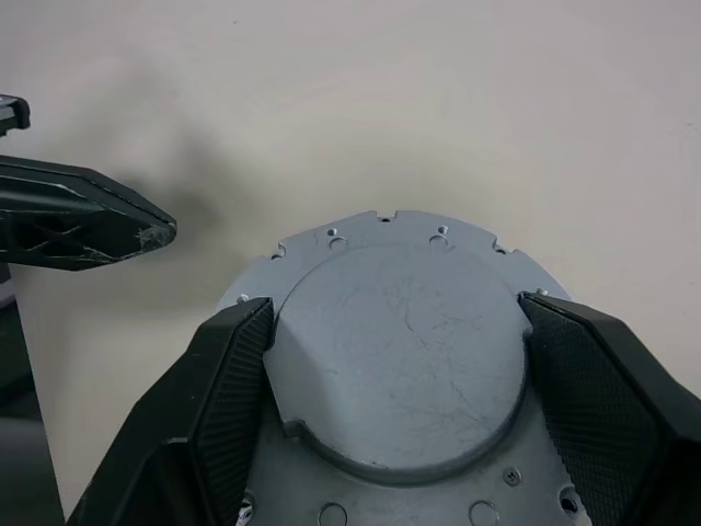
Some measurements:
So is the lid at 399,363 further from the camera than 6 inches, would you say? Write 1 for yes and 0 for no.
0

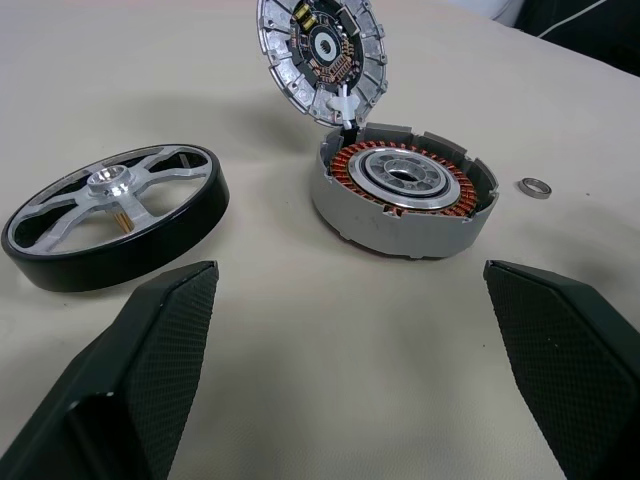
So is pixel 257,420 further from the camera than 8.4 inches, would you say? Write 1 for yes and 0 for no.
0

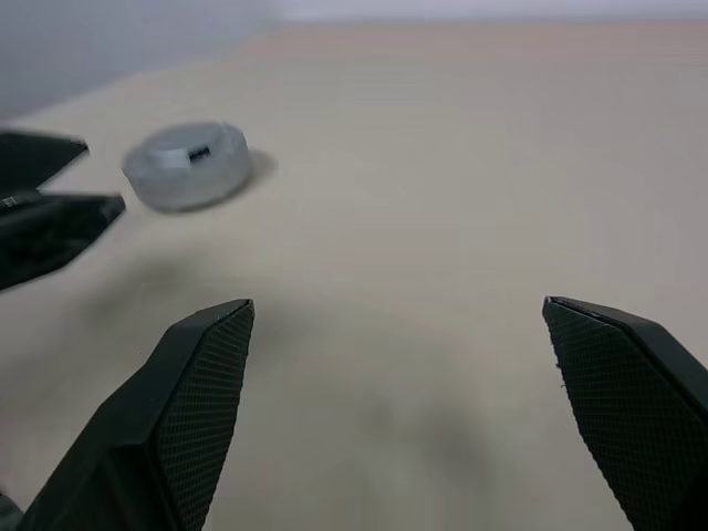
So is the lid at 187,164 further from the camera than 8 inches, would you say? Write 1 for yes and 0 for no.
1

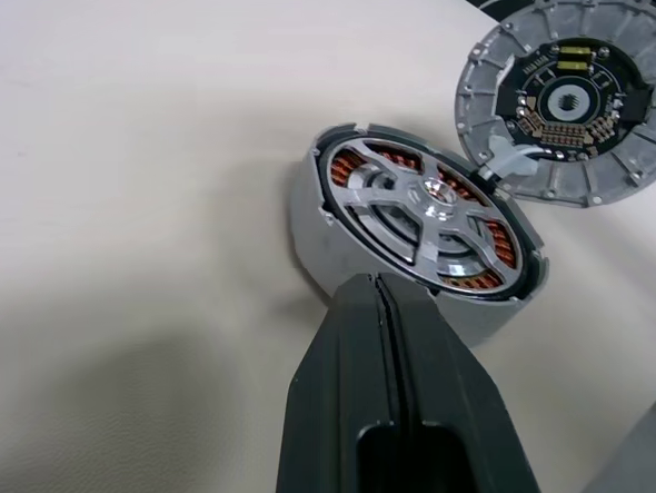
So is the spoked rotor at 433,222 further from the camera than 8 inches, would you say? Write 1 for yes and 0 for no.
0

